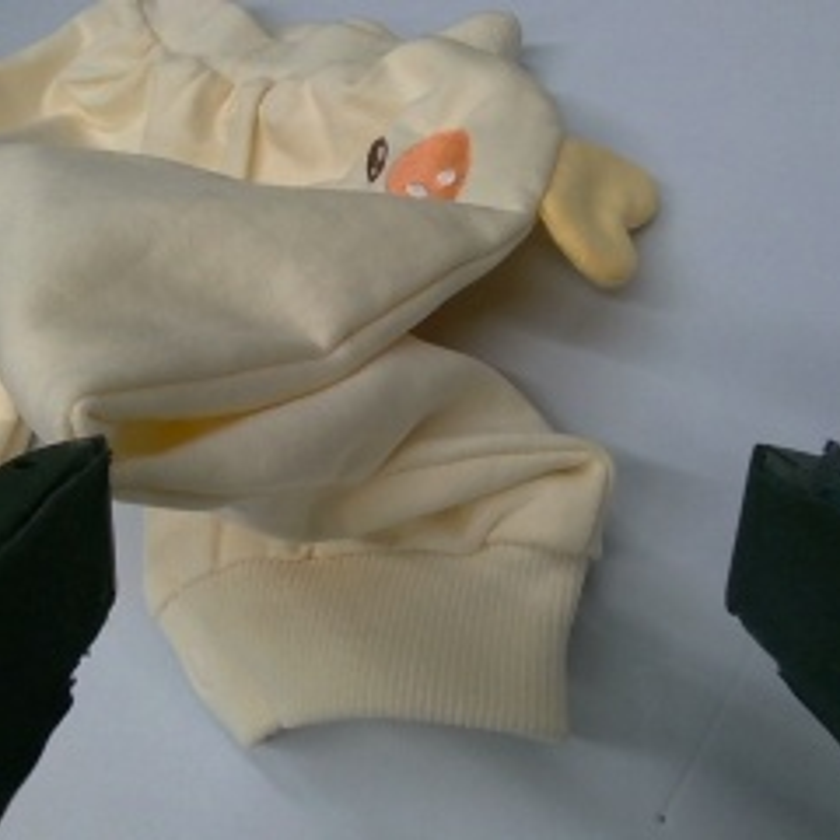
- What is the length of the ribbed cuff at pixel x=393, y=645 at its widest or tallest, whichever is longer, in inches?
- Around 3.1 in.
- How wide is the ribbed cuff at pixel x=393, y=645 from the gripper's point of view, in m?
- Around 0.030 m.
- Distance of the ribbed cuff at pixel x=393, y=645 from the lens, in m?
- Around 0.146 m.
